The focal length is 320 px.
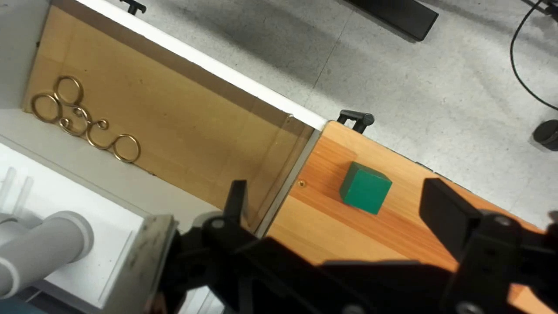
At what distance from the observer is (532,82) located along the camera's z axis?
79.1cm

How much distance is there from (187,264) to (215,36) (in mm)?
814

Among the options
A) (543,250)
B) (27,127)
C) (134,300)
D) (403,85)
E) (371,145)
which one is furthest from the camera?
(403,85)

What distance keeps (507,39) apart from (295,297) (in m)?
0.947

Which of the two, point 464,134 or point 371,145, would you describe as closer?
point 371,145

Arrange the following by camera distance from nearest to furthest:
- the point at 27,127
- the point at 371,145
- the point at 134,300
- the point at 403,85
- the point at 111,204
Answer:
the point at 134,300
the point at 371,145
the point at 111,204
the point at 27,127
the point at 403,85

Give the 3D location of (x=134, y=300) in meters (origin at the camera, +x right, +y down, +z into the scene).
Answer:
(-0.035, 0.035, 0.078)

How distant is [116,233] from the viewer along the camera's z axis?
0.992 feet

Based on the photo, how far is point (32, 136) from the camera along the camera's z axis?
0.342 m

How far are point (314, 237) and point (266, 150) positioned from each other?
0.124m

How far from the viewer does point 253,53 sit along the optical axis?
832mm

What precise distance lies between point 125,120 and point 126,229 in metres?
0.143

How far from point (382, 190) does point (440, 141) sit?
2.205 ft

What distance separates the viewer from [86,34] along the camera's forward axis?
0.362 m

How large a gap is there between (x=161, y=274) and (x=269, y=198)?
0.291 metres

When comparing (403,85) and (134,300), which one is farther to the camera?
(403,85)

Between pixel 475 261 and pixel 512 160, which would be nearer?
pixel 475 261

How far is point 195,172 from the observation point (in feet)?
1.276

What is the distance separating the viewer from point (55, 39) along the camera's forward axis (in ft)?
1.202

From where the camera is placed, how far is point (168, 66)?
1.184 feet

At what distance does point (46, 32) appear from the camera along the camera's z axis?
0.366 metres

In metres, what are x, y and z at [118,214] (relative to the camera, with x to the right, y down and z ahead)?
(-0.150, 0.053, 0.299)

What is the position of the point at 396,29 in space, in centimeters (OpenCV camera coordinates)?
(28.4, -31.2, 77.5)
